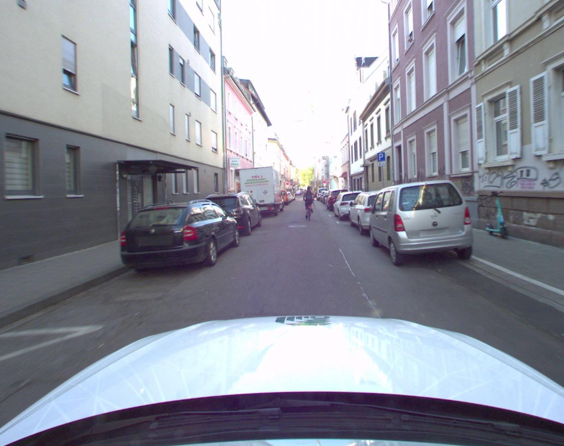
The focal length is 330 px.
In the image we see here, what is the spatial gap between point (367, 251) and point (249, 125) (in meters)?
32.1

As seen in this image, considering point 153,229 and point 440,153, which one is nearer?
point 153,229

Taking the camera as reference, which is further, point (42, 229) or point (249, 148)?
point (249, 148)

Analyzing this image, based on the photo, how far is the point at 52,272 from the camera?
696 cm

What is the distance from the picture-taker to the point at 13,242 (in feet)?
24.6

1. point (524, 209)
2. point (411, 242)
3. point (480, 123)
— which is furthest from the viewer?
point (480, 123)

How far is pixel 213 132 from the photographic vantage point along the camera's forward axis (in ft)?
76.1

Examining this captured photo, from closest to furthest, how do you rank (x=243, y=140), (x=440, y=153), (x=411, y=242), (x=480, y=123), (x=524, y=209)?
(x=411, y=242)
(x=524, y=209)
(x=480, y=123)
(x=440, y=153)
(x=243, y=140)

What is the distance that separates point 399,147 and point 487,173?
10728 millimetres

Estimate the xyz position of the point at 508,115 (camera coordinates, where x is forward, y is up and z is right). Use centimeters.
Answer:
(826, 281, 601)

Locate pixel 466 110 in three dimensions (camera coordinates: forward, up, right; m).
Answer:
(10.71, 3.81, 6.33)

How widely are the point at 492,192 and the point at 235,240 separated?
7197mm

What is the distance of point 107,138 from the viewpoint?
1071cm

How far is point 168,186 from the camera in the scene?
1556 centimetres

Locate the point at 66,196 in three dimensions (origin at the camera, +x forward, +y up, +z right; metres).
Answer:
(9.03, 0.73, -5.68)

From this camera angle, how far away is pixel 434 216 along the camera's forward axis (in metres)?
6.42

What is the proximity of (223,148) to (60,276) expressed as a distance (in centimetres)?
1984

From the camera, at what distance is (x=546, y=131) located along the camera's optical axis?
697cm

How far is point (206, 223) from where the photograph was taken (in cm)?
730

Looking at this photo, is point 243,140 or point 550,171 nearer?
point 550,171

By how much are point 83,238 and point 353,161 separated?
32.6 meters

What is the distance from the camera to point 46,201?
27.6 feet

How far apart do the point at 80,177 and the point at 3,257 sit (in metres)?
3.04
